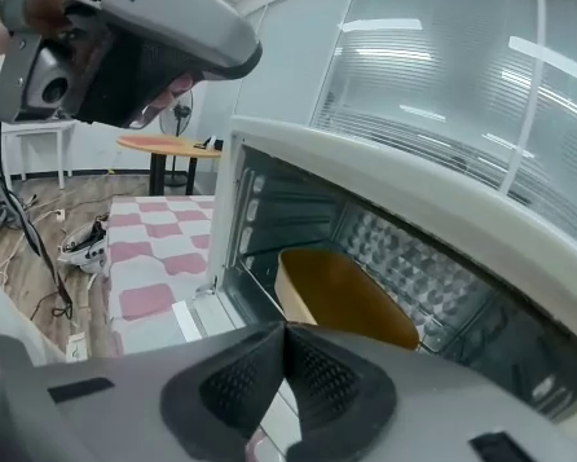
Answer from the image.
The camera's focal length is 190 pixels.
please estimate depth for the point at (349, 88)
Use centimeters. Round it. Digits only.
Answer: 91
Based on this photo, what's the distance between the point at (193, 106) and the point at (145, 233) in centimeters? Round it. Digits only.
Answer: 282
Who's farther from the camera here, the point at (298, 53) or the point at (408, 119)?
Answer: point at (298, 53)
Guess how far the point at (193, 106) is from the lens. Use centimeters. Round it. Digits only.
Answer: 233
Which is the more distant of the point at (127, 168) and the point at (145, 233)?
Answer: point at (127, 168)
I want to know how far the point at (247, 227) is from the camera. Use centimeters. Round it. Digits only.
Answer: 25
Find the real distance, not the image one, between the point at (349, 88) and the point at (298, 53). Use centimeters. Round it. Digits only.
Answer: 59
